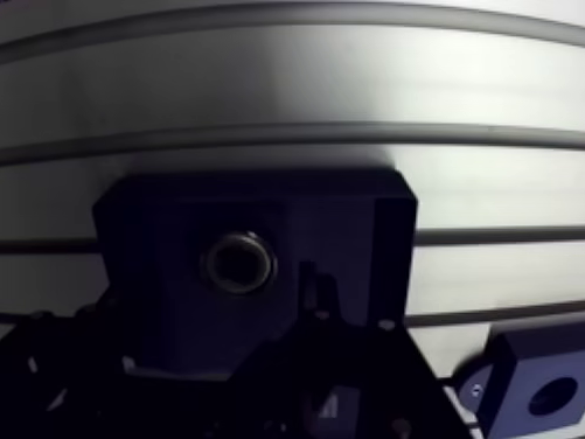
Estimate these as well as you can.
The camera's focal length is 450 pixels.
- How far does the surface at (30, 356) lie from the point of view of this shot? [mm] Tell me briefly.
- From where the picture was taken, the surface at (30, 356) is about 115mm away.
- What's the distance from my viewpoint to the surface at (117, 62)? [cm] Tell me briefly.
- The surface at (117, 62) sits 16.8cm from the camera.
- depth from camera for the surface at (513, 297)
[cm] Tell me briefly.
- From the lens, the surface at (513, 297) is about 21.7cm away.
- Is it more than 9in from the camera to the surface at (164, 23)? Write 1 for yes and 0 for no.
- 0
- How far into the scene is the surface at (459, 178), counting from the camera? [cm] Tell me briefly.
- From the lens, the surface at (459, 178) is about 18.9cm away.
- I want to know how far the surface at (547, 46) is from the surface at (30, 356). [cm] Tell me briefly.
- The surface at (547, 46) and the surface at (30, 356) are 22.8cm apart.
